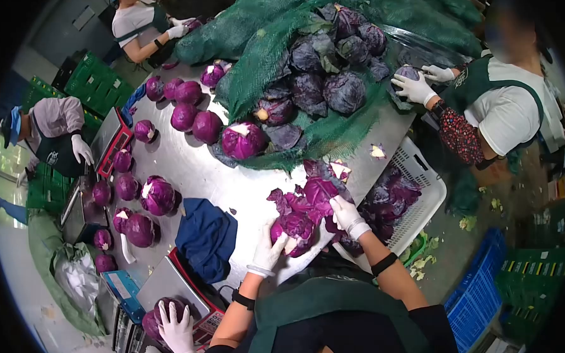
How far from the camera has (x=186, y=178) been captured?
0.637m

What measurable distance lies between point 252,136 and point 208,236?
1.094ft

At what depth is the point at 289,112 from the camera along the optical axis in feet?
1.898

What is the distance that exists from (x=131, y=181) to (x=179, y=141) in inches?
10.54

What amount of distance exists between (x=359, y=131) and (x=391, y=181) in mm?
511

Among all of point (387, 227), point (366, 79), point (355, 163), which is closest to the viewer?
point (355, 163)

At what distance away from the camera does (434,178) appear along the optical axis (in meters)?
0.722

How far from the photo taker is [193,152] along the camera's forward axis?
657mm

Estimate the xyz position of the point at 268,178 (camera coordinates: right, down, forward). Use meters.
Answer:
(-0.042, 0.005, 0.596)

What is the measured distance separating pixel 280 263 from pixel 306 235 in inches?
6.30

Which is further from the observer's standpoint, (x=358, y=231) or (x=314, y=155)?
(x=314, y=155)

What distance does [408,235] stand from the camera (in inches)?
27.41

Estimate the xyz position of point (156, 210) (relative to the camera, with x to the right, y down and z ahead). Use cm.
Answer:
(-41.3, 10.9, 52.8)

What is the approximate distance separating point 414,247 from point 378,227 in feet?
1.138

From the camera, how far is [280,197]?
0.560 m

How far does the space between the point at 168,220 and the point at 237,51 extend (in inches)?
28.29

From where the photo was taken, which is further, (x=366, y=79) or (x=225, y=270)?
(x=366, y=79)

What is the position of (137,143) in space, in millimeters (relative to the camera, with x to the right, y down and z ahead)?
(-685, -156, 720)

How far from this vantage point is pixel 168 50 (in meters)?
0.807

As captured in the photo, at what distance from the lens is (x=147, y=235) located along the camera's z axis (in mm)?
543

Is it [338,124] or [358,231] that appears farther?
[338,124]

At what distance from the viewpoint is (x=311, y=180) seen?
53.4cm

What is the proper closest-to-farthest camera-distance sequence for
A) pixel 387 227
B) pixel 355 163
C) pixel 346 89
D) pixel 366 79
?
pixel 346 89, pixel 355 163, pixel 366 79, pixel 387 227
